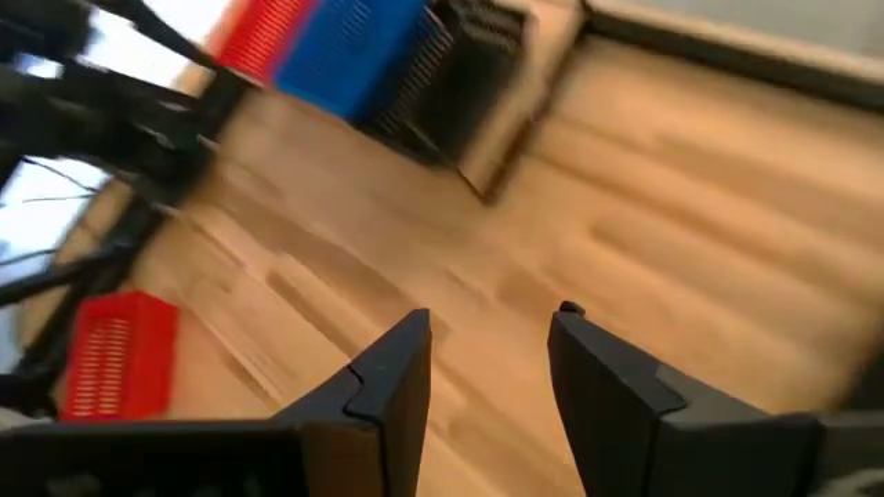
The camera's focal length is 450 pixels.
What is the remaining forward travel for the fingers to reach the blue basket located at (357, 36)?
Approximately 39.0 cm.
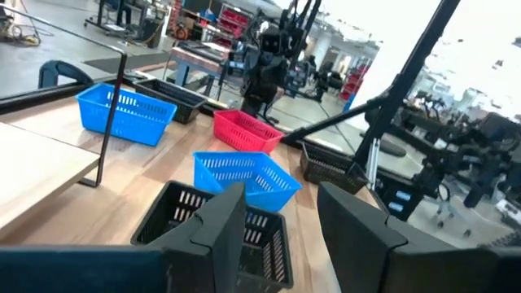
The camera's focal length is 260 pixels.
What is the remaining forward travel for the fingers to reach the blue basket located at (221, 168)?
Approximately 32.2 cm.
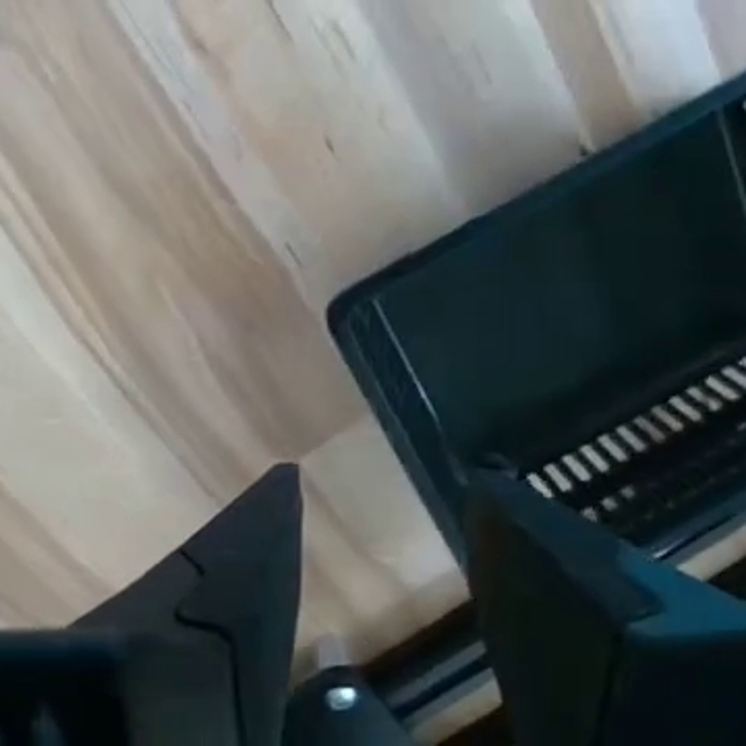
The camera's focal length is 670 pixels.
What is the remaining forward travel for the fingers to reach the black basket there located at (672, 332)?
Approximately 13.4 cm.
